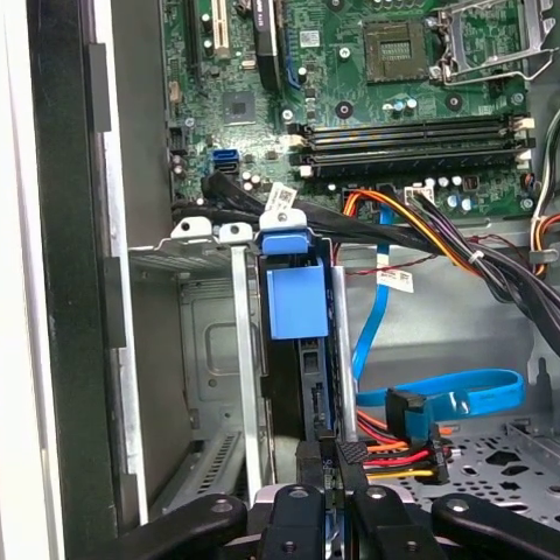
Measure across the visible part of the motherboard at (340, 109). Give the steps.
Actual span ≈ 24.5 cm
Edges: (168, 109), (526, 109)
Apparent span = 526 - 168 = 358 px
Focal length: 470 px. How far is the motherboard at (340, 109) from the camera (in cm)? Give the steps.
Depth = focal length × actual span / apparent span = 470 × 24.5 / 358 = 32.2 cm
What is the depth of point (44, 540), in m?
0.331
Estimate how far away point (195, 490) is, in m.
0.221
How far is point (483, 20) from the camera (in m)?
0.314
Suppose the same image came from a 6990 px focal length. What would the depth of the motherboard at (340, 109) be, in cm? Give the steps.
Depth = focal length × actual span / apparent span = 6990 × 24.5 / 358 = 478.4 cm
